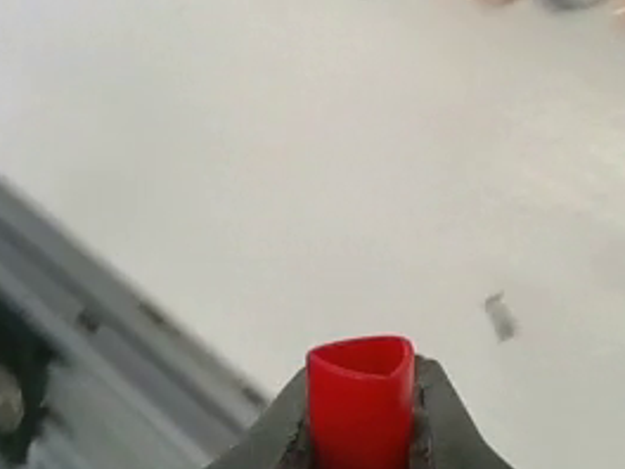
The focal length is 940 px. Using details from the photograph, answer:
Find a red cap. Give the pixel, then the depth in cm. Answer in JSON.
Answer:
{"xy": [361, 458], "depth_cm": 11.0}

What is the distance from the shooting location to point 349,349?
122 millimetres

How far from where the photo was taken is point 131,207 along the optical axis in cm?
34.4

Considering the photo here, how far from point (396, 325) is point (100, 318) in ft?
0.508

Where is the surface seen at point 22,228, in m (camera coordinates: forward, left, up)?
(0.406, 0.121, 0.002)

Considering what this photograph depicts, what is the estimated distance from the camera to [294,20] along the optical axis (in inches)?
10.62

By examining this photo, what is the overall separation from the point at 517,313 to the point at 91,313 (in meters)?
0.202

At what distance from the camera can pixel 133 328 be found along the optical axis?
357 millimetres

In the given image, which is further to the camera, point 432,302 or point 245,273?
point 245,273

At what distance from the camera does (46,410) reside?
41.8 centimetres

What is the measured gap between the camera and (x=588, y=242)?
0.212 metres

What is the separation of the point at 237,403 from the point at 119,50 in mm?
128

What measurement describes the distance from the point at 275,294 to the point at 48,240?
13.6 cm

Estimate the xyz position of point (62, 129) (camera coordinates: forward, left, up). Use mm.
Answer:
(369, 94, 40)

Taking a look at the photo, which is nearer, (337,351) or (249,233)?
(337,351)

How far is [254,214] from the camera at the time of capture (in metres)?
0.296

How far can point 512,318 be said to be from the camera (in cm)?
23.1

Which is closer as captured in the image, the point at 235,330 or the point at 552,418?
the point at 552,418
